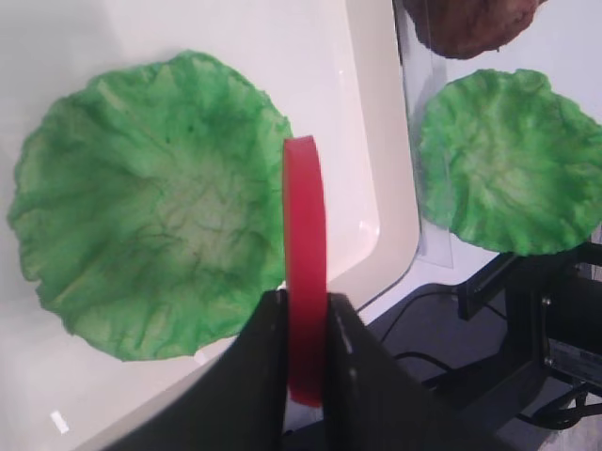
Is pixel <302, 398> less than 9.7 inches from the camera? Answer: Yep
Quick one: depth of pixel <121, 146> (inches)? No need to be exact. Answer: 6 inches
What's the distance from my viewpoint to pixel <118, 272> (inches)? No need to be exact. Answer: 7 inches
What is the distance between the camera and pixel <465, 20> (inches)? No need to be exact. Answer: 9 inches
